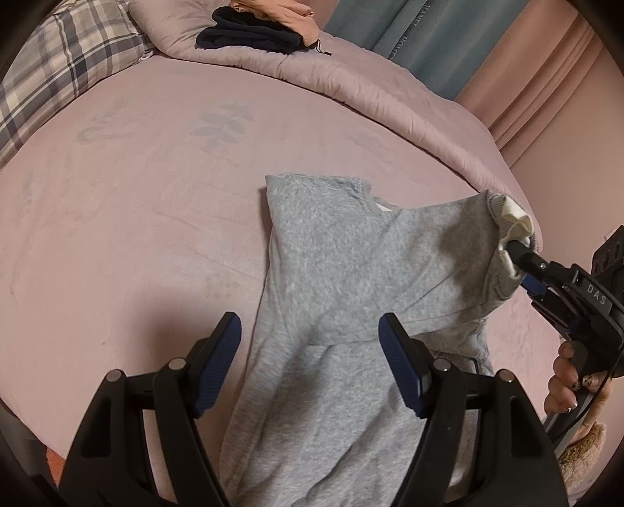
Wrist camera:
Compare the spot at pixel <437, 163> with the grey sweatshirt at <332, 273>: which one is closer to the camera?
grey sweatshirt at <332, 273>
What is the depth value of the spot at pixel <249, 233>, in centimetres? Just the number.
24.6
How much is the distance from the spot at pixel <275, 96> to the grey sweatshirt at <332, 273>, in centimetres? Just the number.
41.2
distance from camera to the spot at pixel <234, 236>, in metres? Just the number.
0.237
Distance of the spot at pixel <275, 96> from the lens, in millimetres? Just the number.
422
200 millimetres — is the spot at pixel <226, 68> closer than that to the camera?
nope
